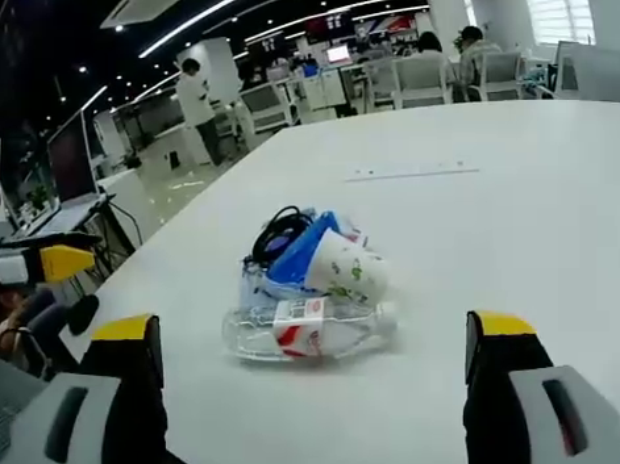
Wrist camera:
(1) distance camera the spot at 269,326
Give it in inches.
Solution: roughly 12.4 inches
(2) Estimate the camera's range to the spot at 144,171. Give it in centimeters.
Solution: roughly 480.5 centimeters
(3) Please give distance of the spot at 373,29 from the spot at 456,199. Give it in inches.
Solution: roughly 244.4 inches
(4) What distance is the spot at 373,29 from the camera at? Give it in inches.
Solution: roughly 186.8 inches
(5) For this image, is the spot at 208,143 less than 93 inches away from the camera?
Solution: no
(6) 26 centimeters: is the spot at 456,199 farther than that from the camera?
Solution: yes
